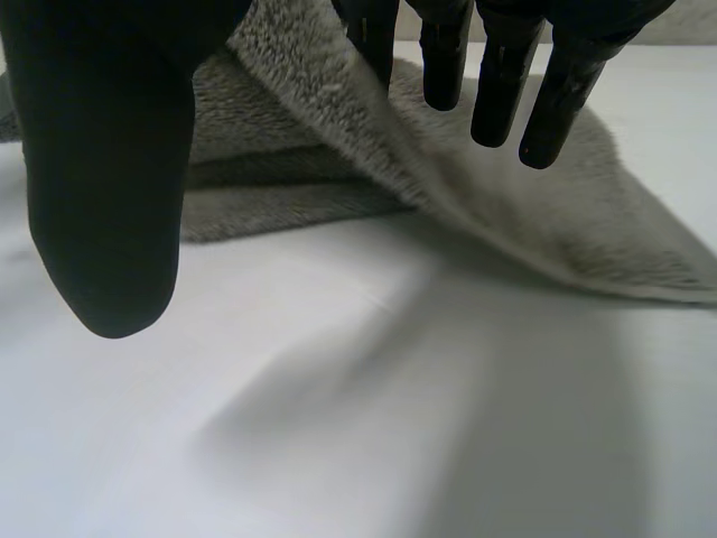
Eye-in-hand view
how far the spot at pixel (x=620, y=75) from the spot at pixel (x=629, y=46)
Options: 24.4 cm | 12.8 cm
12.8 cm
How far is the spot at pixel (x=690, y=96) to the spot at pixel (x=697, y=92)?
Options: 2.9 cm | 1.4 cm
1.4 cm
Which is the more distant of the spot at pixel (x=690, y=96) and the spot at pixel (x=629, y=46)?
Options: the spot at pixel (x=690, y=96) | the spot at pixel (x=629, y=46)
the spot at pixel (x=629, y=46)
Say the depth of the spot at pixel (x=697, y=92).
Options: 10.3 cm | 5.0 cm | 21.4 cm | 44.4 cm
44.4 cm
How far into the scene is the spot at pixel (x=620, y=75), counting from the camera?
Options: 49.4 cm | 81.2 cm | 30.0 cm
49.4 cm
